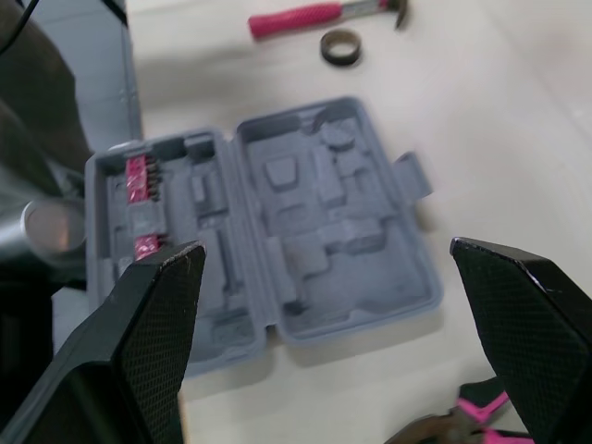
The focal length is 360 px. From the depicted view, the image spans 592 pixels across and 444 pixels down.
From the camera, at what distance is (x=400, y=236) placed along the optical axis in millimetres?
283

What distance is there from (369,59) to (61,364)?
38.8cm

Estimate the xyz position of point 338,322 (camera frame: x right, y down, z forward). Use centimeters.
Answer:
(2.8, 6.9, 25.6)

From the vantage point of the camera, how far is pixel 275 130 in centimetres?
32.9

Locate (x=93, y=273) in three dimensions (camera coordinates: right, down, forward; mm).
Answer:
(-156, 37, 274)

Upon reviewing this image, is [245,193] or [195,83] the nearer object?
[245,193]

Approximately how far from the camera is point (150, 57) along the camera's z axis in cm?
38.4

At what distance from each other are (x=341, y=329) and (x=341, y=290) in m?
0.032

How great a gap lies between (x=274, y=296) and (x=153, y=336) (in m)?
0.194

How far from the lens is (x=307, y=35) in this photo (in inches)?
15.41

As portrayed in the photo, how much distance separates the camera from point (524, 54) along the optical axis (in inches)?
14.75

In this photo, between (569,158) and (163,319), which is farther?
(569,158)

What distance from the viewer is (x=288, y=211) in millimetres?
296

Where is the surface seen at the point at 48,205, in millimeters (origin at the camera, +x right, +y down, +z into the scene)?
(-254, -19, 365)

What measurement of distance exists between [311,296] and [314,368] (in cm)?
5.0

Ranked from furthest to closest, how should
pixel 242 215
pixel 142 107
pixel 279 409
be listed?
pixel 142 107 → pixel 242 215 → pixel 279 409

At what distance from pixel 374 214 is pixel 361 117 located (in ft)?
0.306

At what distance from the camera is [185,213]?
0.986ft

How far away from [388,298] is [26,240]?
323 millimetres

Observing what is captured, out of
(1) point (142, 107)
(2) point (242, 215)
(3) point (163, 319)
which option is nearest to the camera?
(3) point (163, 319)

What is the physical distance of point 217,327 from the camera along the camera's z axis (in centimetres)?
25.9

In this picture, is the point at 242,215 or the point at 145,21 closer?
the point at 242,215

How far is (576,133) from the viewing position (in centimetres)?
33.2
